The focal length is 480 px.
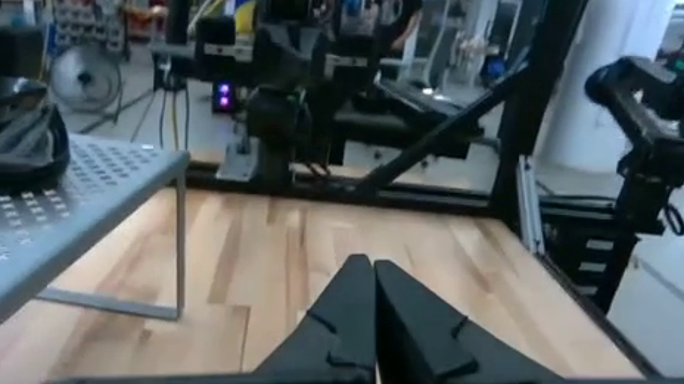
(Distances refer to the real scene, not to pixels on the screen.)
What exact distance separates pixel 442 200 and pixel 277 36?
41.4 cm

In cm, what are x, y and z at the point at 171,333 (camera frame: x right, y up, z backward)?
(-14.7, -12.2, -40.7)

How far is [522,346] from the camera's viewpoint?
474 mm

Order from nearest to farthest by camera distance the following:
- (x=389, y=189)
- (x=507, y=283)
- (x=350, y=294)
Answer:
(x=350, y=294)
(x=507, y=283)
(x=389, y=189)

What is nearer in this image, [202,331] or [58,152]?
[58,152]

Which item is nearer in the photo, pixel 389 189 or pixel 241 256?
pixel 241 256

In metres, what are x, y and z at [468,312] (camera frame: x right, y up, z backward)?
(0.135, -0.130, -0.515)

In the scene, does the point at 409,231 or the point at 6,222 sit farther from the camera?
the point at 409,231

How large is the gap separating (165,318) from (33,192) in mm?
185

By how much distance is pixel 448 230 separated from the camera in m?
0.71

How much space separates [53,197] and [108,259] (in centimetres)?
24.1

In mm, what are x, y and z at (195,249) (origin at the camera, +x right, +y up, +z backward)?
(-168, -66, -542)

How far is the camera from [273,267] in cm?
53.6

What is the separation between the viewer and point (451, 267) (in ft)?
2.00

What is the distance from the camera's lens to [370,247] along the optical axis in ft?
2.03

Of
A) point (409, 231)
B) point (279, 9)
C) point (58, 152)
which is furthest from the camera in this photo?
point (409, 231)

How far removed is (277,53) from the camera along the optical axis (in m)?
0.48

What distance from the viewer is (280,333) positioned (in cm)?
43.1

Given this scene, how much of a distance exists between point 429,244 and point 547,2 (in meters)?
0.40

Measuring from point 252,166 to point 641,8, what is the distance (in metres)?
3.48

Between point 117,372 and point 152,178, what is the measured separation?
0.507ft

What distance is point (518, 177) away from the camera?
0.78m

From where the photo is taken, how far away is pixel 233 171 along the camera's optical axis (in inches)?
28.62
